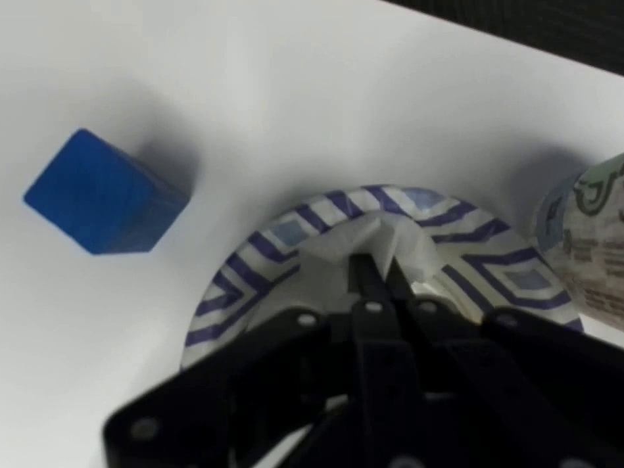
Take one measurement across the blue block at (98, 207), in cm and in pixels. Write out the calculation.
Actual size: about 3.1 cm
Endpoints: (74, 239), (135, 161)
Size in pixels = sqrt((135 - 74)^2 + (239 - 161)^2) = 99 px
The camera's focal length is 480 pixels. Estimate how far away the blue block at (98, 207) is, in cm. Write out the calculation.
Distance from the camera = focal length * actual size / size in pixels = 480 * 3.1 / 99 = 15.0 cm
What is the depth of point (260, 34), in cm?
21.9
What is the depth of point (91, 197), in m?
0.152
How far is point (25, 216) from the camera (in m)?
0.218
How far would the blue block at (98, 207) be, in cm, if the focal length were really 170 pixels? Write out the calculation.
Distance from the camera = focal length * actual size / size in pixels = 170 * 3.1 / 99 = 5.3 cm
